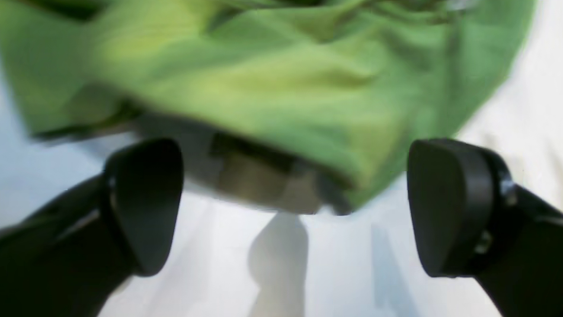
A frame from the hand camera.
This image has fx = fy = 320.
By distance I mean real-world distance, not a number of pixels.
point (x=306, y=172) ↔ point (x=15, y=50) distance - 15.9 cm
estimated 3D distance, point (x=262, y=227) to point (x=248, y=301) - 4.0 cm
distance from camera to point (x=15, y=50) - 16.8 cm
